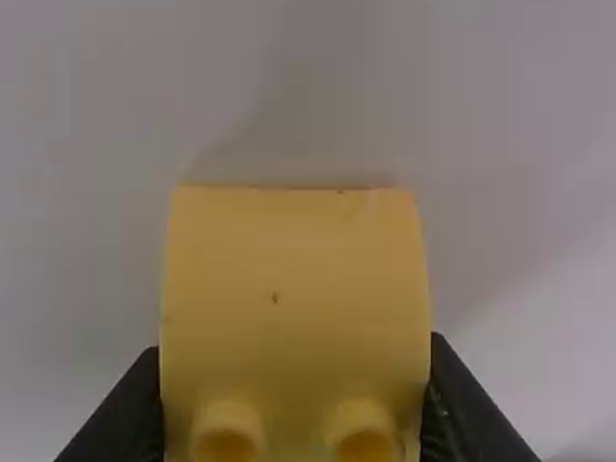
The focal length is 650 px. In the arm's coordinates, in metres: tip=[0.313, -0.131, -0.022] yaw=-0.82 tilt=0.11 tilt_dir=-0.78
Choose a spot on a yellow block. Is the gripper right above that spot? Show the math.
Yellow block: at (294, 281)
Spot straight below the gripper: (274, 381)
Gap right in the picture ≈ 0.002 m
Gap up in the picture ≈ 0.023 m
Picture right, in the arm's axes = (cos(yaw), sin(yaw)) = (cos(-0.82), sin(-0.82)) = (0.682, -0.731)
Picture up, in the arm's axes = (-sin(yaw), cos(yaw)) = (0.731, 0.682)
Move = gap right × picture right + gap up × picture up = 0.002 × (0.682, -0.731) + 0.023 × (0.731, 0.682) = (0.018, 0.014) m
Goal = tip + move = (0.313, -0.131) + (0.018, 0.014) = (0.331, -0.117) m
Distance to move = √(0.018² + 0.014²) = 0.023 m
Lined up (within 0.02 m)? 0.023 ≥ 0.02, so no
